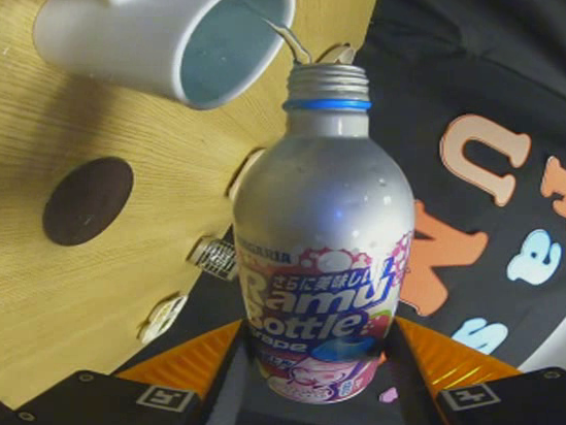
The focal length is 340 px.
Question: To slide the white cup away from the centre of the photo, which side of it should I push, right or left?
Answer: right

Question: A hand reaching in from which edge of the photo is more likely to knock the white cup, right or left?
Answer: left

